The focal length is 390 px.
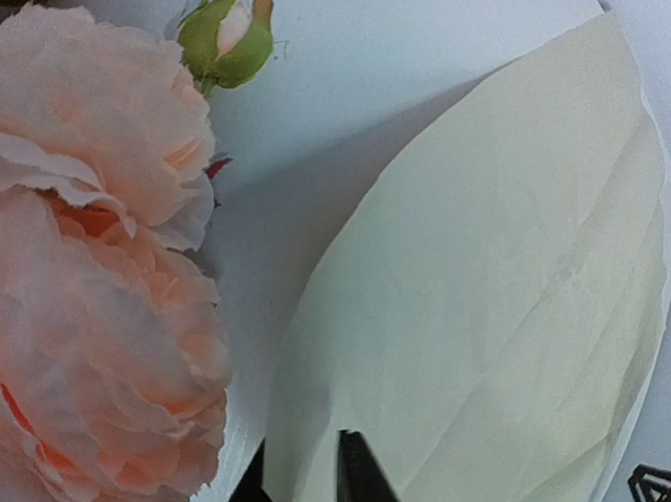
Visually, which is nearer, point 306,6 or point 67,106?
point 67,106

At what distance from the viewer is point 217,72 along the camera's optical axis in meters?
0.10

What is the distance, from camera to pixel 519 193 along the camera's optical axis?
0.20 meters

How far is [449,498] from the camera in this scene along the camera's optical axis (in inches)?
7.74

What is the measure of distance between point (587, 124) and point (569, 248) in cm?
10.2

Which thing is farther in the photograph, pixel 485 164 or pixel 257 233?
pixel 485 164

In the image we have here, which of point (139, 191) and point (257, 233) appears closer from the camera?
point (139, 191)

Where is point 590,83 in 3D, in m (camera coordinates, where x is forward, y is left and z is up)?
(0.249, -0.211, 0.137)

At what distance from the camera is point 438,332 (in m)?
0.17

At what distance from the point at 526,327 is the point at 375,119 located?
15.7cm

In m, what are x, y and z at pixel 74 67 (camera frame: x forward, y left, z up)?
(0.048, 0.043, 0.031)

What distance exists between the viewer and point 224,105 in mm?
112

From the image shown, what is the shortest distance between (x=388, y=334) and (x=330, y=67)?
106 millimetres

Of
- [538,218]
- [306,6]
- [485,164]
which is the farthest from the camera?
[538,218]

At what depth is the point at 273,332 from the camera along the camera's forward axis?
129 mm

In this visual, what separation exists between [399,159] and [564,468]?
1.212ft

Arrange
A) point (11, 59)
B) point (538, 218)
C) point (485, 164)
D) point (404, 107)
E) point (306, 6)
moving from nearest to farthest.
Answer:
point (11, 59) < point (306, 6) < point (404, 107) < point (485, 164) < point (538, 218)

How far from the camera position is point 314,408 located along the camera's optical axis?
0.14 meters

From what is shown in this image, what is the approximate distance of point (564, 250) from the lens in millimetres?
232

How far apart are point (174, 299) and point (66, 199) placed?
0.086ft

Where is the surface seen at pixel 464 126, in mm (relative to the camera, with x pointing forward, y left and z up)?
(168, -61, 58)

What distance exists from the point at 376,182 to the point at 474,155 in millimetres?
61

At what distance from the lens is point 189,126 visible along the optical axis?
0.07 m
